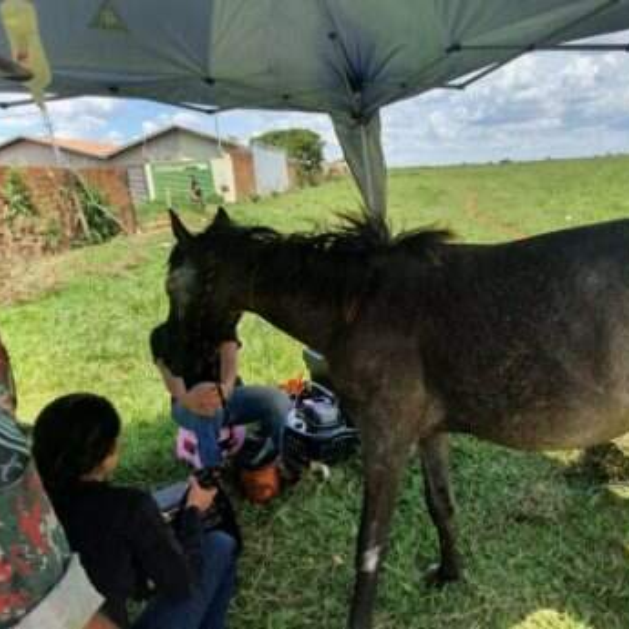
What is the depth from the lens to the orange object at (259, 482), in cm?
416.0
